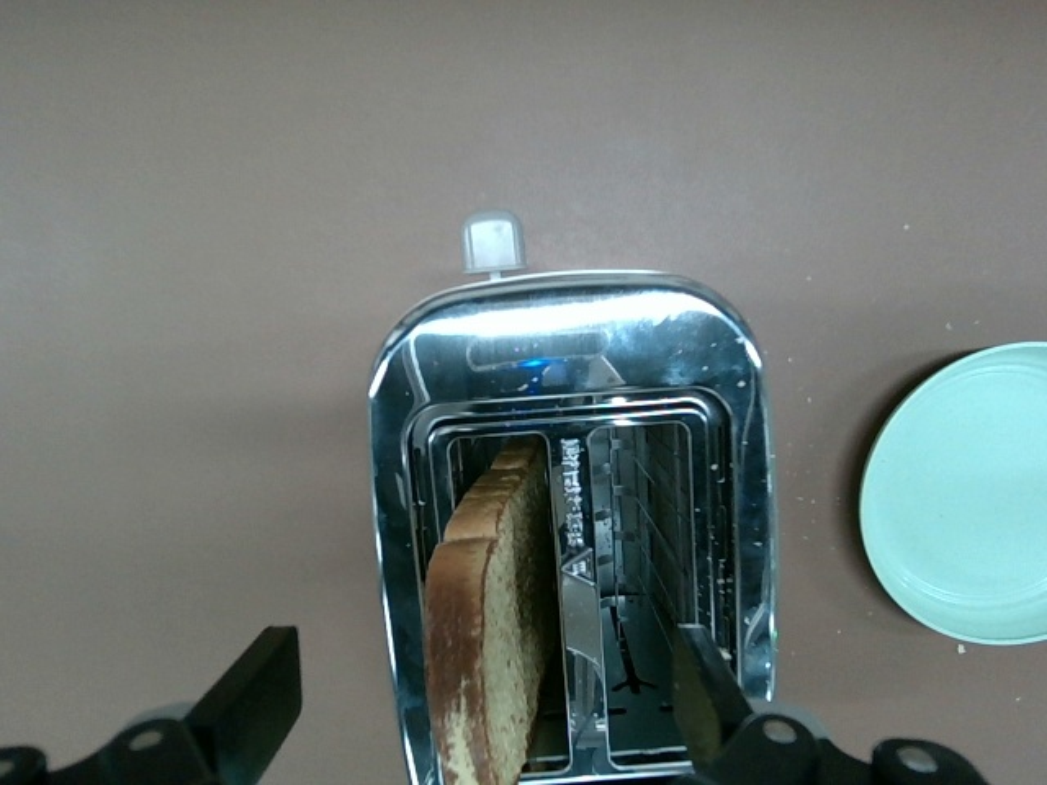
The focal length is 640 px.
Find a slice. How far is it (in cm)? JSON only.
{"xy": [493, 617], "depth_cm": 21.2}
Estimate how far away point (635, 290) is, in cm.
22.7
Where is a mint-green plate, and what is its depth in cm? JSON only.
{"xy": [954, 486], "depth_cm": 41.7}
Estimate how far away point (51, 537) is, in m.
0.428
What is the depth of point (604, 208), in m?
0.399
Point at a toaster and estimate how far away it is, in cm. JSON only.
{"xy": [630, 368], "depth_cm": 22.8}
